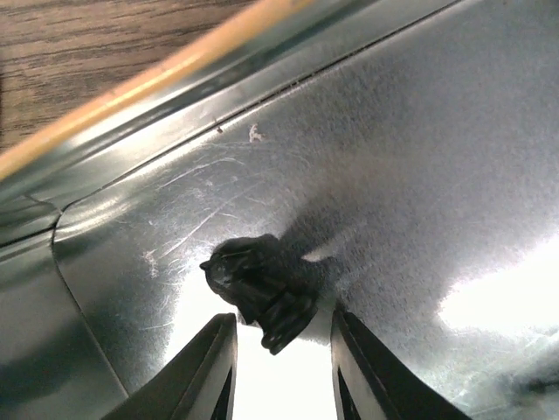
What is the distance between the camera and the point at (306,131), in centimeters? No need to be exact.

Its depth is about 9 cm.

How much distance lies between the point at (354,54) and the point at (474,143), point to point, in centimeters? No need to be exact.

I'd say 4 cm.

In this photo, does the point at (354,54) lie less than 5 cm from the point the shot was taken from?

No

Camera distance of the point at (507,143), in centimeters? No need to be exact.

The point at (507,143) sits about 8 cm away.

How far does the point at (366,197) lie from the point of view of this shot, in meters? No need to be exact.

Roughly 0.09 m.

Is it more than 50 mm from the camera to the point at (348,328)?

Yes

